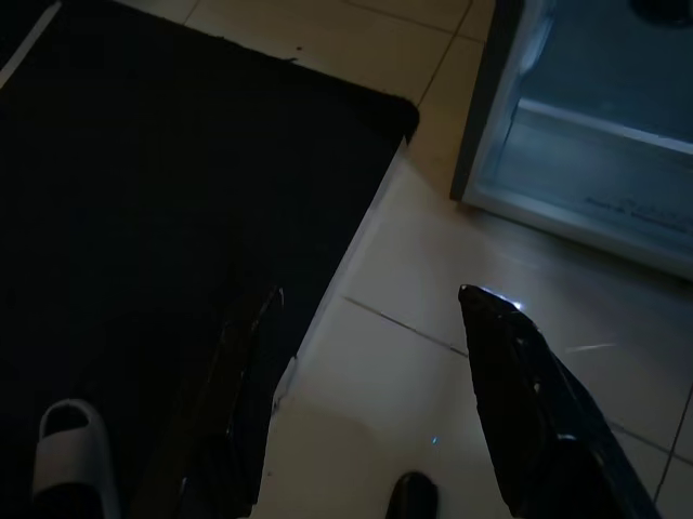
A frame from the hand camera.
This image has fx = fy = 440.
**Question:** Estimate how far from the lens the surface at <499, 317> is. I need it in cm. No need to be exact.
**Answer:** The surface at <499, 317> sits about 9 cm away.

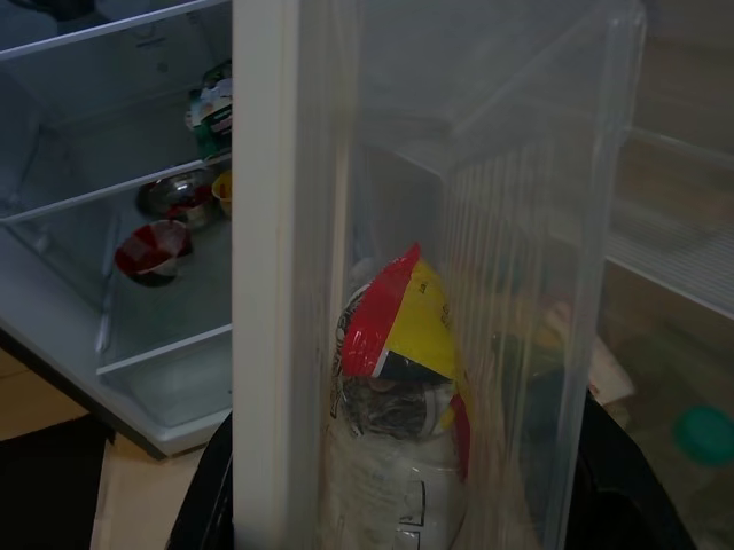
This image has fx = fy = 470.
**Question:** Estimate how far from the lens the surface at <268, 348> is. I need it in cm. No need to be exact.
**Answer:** The surface at <268, 348> sits about 7 cm away.

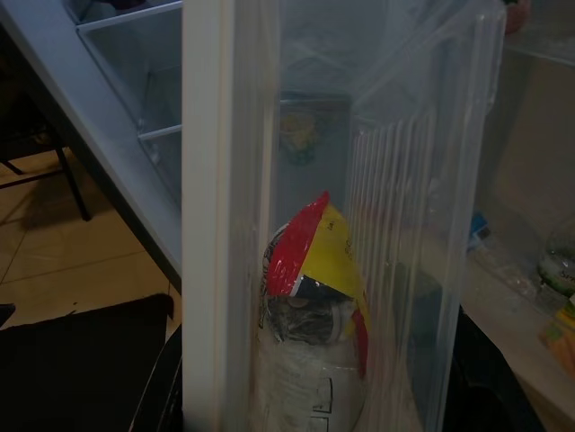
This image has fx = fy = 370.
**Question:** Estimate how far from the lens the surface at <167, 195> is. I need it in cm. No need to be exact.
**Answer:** The surface at <167, 195> sits about 72 cm away.

